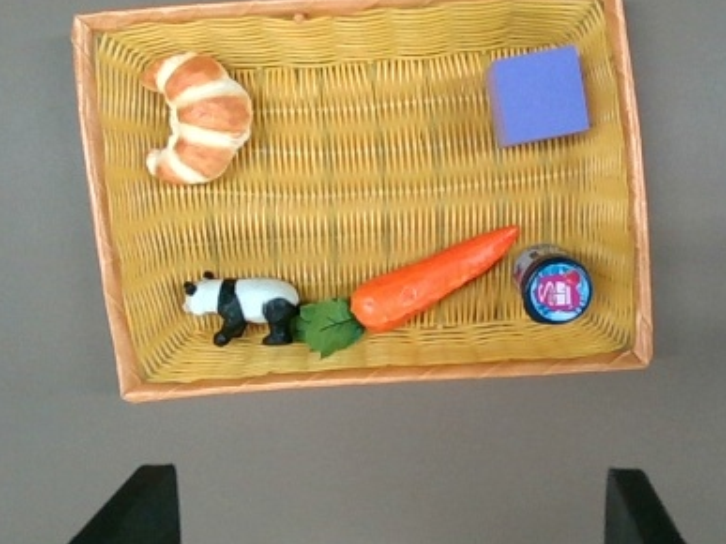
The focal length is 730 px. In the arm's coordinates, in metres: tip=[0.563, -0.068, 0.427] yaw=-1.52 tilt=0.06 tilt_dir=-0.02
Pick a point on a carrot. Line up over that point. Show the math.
Carrot: at (413, 289)
Where the gripper would land: (423, 302)
Error right in the picture ≈ -0.006 m
Error up in the picture ≈ 0.010 m
Picture right, in the arm's axes = (cos(yaw), sin(yaw)) = (cos(-1.52), sin(-1.52)) = (0.051, -0.999)
Picture up, in the arm's axes = (-sin(yaw), cos(yaw)) = (0.999, 0.051)
Move = error right × picture right + error up × picture up = -0.006 × (0.051, -0.999) + 0.010 × (0.999, 0.051) = (0.010, 0.007) m
Target = tip + move = (0.563, -0.068) + (0.010, 0.007) = (0.573, -0.061) m
Length of the move = √(0.010² + 0.007²) = 0.012 m
Lined up already (within 0.02 m)? 0.012 < 0.02, so yes
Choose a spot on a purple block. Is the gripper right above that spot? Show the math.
Purple block: at (537, 92)
Where the gripper would land: (423, 302)
Error right in the picture ≈ 0.084 m
Error up in the picture ≈ 0.152 m
Picture right, in the arm's axes = (cos(yaw), sin(yaw)) = (cos(-1.52), sin(-1.52)) = (0.051, -0.999)
Picture up, in the arm's axes = (-sin(yaw), cos(yaw)) = (0.999, 0.051)
Move = error right × picture right + error up × picture up = 0.084 × (0.051, -0.999) + 0.152 × (0.999, 0.051) = (0.156, -0.076) m
Target = tip + move = (0.563, -0.068) + (0.156, -0.076) = (0.719, -0.144) m
Length of the move = √(0.156² + (-0.076)²) = 0.174 m
Lined up (within 0.02 m)? 0.174 ≥ 0.02, so no
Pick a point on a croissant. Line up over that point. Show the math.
Croissant: at (209, 102)
Where the gripper would land: (423, 302)
Error right in the picture ≈ -0.152 m
Error up in the picture ≈ 0.152 m
Picture right, in the arm's axes = (cos(yaw), sin(yaw)) = (cos(-1.52), sin(-1.52)) = (0.051, -0.999)
Picture up, in the arm's axes = (-sin(yaw), cos(yaw)) = (0.999, 0.051)
Move = error right × picture right + error up × picture up = -0.152 × (0.051, -0.999) + 0.152 × (0.999, 0.051) = (0.144, 0.160) m
Target = tip + move = (0.563, -0.068) + (0.144, 0.160) = (0.707, 0.092) m
Length of the move = √(0.144² + 0.160²) = 0.215 m
Lined up already (within 0.02 m)? 0.215 ≥ 0.02, so no
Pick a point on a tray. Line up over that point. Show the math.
Tray: at (370, 167)
Where the gripper would land: (423, 302)
Error right in the picture ≈ -0.041 m
Error up in the picture ≈ 0.105 m
Picture right, in the arm's axes = (cos(yaw), sin(yaw)) = (cos(-1.52), sin(-1.52)) = (0.051, -0.999)
Picture up, in the arm's axes = (-sin(yaw), cos(yaw)) = (0.999, 0.051)
Move = error right × picture right + error up × picture up = -0.041 × (0.051, -0.999) + 0.105 × (0.999, 0.051) = (0.103, 0.046) m
Target = tip + move = (0.563, -0.068) + (0.103, 0.046) = (0.666, -0.022) m
Length of the move = √(0.103² + 0.046²) = 0.113 m
Lined up already (within 0.02 m)? 0.113 ≥ 0.02, so no
